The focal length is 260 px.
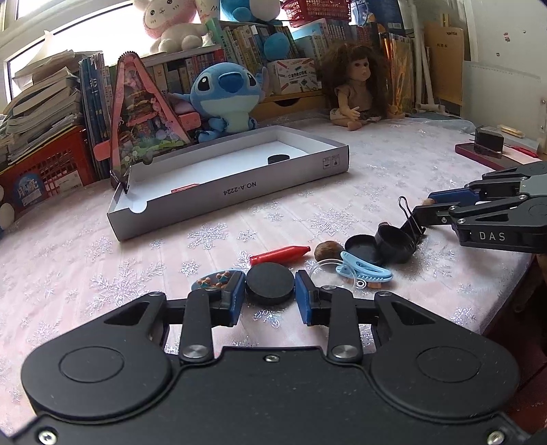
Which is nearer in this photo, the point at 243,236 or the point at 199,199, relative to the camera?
the point at 243,236

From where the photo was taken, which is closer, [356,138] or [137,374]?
[137,374]

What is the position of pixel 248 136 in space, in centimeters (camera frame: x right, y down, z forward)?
(-4.5, -15.4, 48.2)

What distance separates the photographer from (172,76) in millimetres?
516

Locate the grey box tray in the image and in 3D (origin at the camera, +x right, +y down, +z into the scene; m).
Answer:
(239, 190), at (-0.036, -0.028, 0.276)

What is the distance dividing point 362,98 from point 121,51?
27.73 inches

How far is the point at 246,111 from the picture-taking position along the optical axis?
0.493m

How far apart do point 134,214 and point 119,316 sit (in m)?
0.188

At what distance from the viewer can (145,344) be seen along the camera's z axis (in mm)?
57

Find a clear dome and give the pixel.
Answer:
[327,269]

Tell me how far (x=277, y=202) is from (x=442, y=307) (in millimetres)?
194

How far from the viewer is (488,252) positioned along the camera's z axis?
0.516ft

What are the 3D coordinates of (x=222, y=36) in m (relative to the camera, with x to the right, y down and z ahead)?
(-0.126, -0.451, 0.519)

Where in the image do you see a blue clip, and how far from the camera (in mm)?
(366, 269), 158 mm

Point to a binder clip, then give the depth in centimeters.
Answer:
[409, 219], 19.6 centimeters

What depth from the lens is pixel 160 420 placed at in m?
0.035

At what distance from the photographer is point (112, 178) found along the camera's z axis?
41.4 centimetres

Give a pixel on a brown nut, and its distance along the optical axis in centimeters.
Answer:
(327, 250), 17.8 centimeters

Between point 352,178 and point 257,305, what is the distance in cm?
21.9

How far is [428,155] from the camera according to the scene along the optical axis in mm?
360

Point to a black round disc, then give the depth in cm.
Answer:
(269, 285), 15.6 cm

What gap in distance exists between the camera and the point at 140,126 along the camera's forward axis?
41.8cm

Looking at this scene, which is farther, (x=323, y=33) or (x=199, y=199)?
(x=323, y=33)
